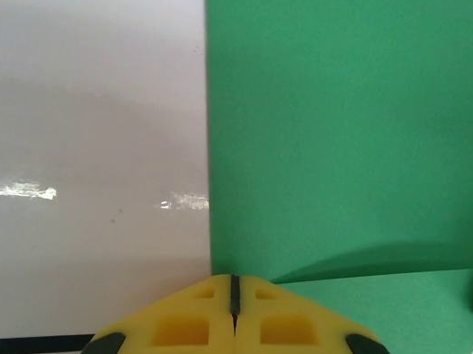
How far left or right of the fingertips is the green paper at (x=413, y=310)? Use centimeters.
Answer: Roughly 5.8cm right for the green paper at (x=413, y=310).
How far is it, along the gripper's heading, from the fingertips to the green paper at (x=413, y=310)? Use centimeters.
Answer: Close to 1.3cm.
